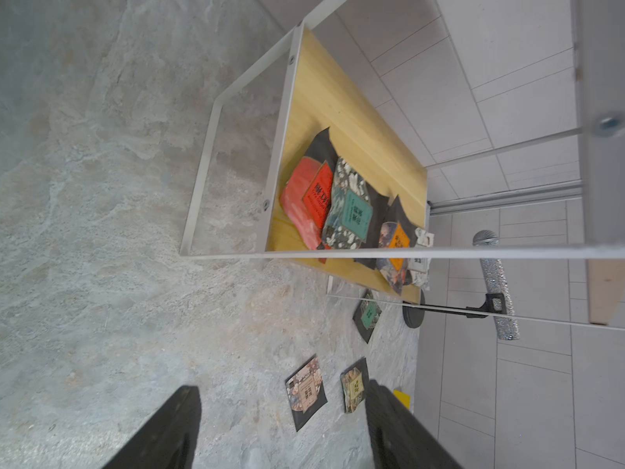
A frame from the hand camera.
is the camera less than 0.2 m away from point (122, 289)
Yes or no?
No.
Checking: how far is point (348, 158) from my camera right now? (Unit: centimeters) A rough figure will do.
Approximately 28 cm.
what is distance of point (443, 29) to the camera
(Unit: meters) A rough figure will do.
Approximately 0.47 m.
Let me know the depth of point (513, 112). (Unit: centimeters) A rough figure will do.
Approximately 57 cm.
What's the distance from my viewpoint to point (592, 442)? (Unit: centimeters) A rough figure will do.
Approximately 58 cm.
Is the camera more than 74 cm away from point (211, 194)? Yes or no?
No.
